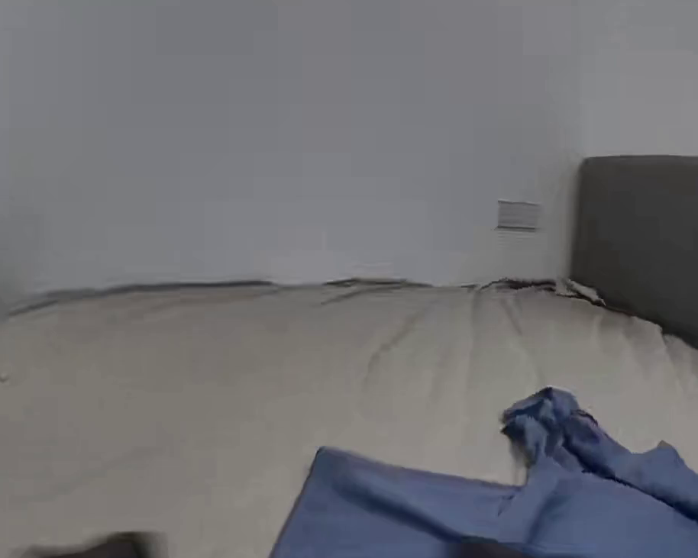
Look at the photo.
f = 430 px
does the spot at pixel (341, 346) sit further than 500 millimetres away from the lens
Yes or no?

yes

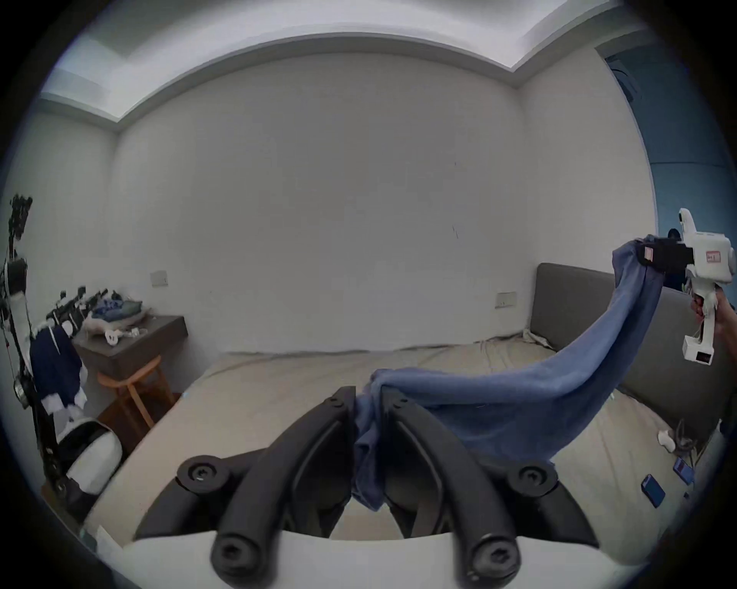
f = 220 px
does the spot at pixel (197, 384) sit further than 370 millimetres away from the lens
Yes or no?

yes

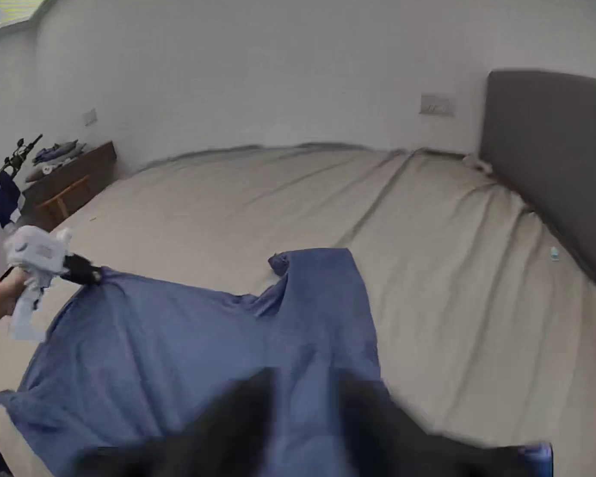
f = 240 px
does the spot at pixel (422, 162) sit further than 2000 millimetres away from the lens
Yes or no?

no

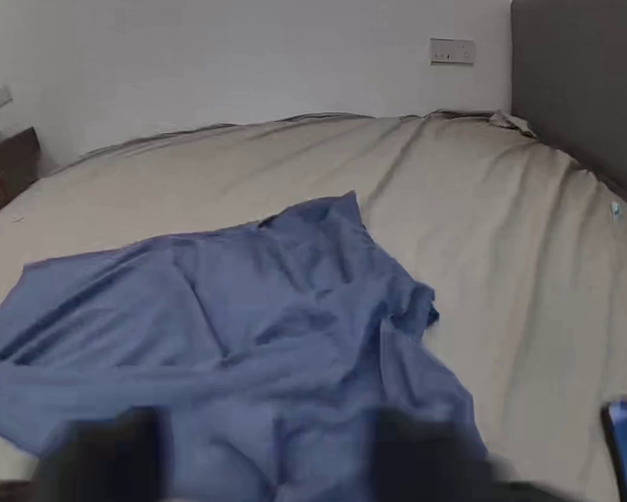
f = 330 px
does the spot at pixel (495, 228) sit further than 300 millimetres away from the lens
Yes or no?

yes

